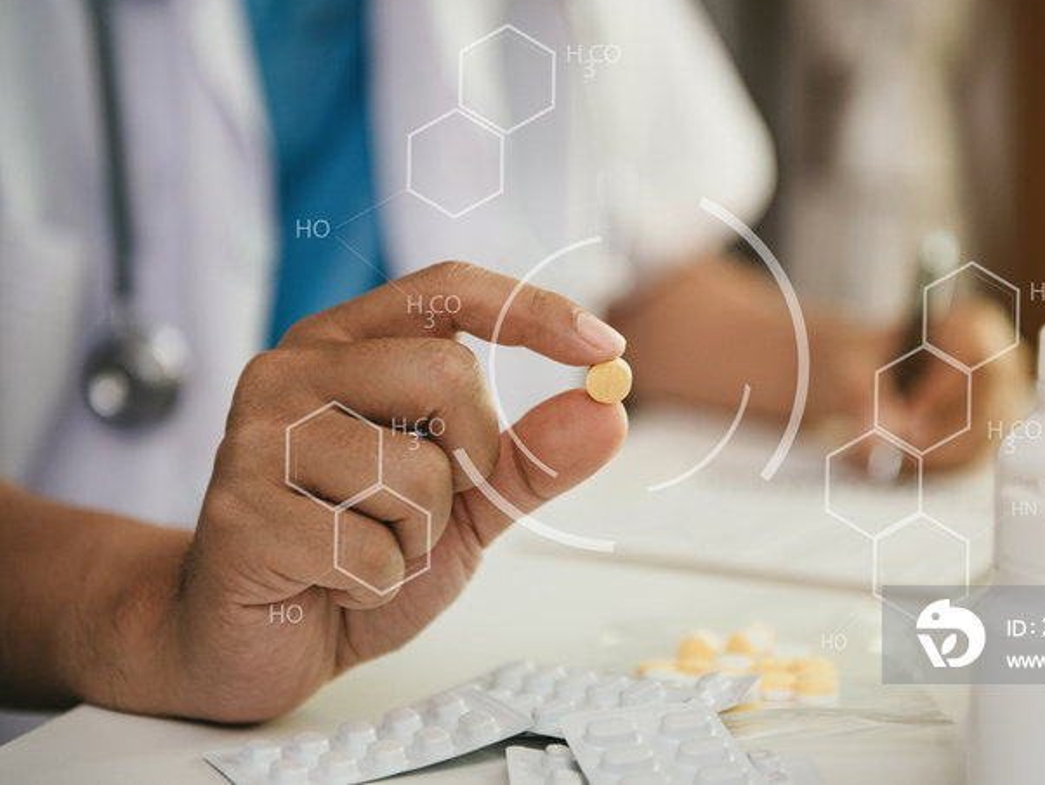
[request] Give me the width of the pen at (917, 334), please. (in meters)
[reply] 0.010m
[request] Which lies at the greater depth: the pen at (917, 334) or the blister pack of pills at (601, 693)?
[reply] the pen
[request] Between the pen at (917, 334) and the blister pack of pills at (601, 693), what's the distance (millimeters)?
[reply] 359mm
